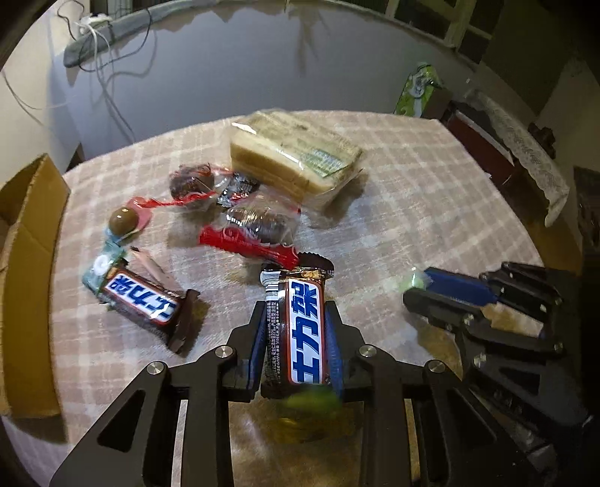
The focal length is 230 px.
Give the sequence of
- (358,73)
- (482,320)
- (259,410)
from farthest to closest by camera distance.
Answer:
1. (358,73)
2. (259,410)
3. (482,320)

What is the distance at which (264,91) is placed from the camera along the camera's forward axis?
1.856 feet

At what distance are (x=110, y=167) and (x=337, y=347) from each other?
0.286m

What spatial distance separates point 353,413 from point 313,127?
0.238 metres

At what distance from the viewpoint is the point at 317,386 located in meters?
0.092

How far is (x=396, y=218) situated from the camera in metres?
0.197

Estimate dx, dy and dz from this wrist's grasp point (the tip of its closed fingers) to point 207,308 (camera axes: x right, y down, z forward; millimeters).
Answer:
(-57, 4, 9)

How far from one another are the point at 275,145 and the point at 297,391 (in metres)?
0.170

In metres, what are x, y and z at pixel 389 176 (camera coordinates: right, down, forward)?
(0.102, -0.078, 0.227)

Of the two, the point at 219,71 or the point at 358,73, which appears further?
the point at 358,73

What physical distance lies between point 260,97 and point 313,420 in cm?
73.6

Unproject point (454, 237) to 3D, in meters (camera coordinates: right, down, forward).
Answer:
(0.163, -0.011, 0.196)

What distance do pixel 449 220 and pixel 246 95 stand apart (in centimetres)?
62.8

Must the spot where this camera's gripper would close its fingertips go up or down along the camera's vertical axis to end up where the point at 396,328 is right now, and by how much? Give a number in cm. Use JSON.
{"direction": "down", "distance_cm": 2.2}

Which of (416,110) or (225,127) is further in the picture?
(416,110)

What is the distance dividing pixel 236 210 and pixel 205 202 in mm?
40

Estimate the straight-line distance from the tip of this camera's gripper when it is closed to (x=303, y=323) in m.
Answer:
0.026

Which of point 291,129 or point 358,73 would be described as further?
point 358,73

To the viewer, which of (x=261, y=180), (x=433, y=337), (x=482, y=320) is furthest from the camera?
(x=261, y=180)

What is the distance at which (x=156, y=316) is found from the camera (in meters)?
0.114

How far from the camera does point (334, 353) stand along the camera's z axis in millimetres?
83

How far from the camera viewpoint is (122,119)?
0.441 m

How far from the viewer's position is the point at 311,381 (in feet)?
0.299

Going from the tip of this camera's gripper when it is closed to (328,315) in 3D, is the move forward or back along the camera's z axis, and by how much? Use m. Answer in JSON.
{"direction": "back", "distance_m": 0.023}

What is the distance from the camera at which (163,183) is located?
186 mm

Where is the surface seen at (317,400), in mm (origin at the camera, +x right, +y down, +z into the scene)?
(11, 75, 96)

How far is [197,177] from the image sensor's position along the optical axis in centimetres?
14.8
